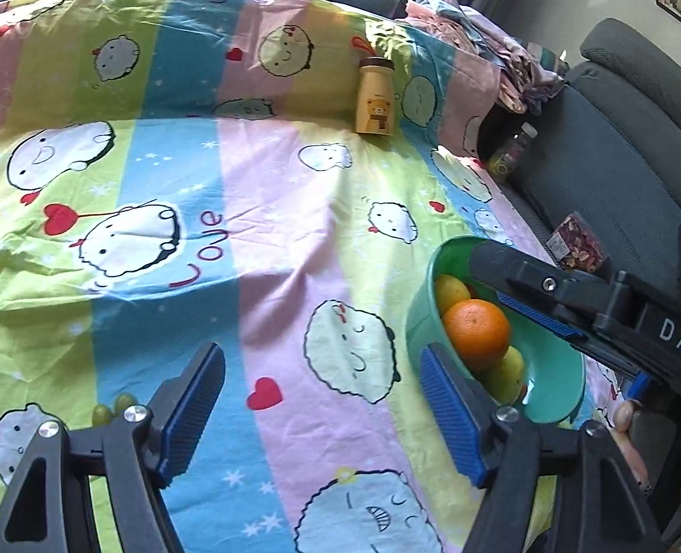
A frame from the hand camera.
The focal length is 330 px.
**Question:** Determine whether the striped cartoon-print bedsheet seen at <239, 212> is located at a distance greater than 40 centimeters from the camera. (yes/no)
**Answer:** No.

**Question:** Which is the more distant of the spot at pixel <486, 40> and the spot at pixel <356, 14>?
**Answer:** spot at pixel <486, 40>

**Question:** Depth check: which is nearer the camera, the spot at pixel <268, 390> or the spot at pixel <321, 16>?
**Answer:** spot at pixel <268, 390>

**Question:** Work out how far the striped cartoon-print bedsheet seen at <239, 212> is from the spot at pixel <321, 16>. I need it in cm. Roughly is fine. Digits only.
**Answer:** 38

